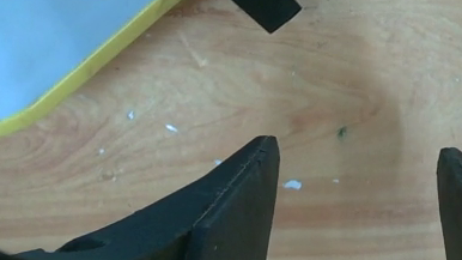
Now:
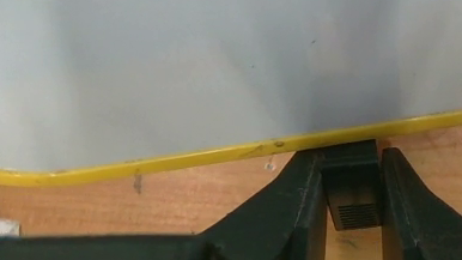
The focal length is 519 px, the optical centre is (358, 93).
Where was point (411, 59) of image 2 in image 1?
out of view
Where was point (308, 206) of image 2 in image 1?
on the gripper
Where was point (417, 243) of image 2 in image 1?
on the gripper
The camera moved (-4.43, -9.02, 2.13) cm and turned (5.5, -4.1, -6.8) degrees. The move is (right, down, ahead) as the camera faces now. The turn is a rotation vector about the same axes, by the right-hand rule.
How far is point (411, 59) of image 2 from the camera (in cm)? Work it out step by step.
In image 1: out of view, so can't triangulate
Depth by eye ≈ 14.5 cm
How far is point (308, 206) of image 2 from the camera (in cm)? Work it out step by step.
In image 1: it moves with the camera, so can't triangulate
Depth by eye ≈ 9.8 cm
